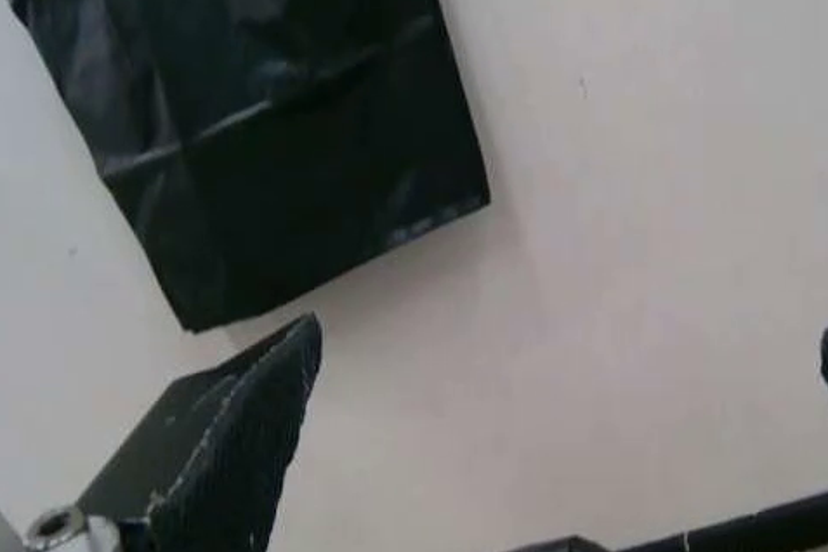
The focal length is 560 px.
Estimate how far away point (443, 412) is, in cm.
59.5
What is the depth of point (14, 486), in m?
0.67
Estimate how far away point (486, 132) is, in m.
0.48
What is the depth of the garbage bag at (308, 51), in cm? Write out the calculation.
True span ≈ 29.9 cm
Edges: (78, 124), (439, 10)
Span in pixels = √((439 − 78)² + (124 − 10)²) = 379 px
Depth = focal length × true span / span in pixels = 560 × 29.9 / 379 = 44.2 cm
